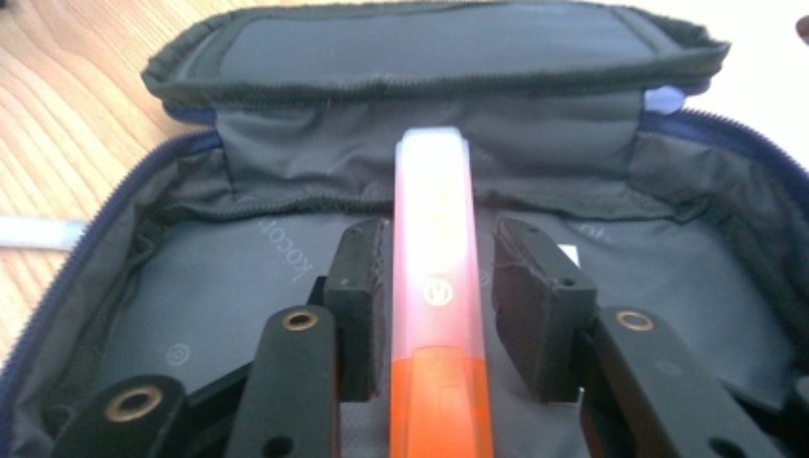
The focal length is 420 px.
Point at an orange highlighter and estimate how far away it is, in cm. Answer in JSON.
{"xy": [439, 384], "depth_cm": 8.0}
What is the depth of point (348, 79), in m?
0.148
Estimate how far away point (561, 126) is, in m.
0.150
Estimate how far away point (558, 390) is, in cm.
7.5
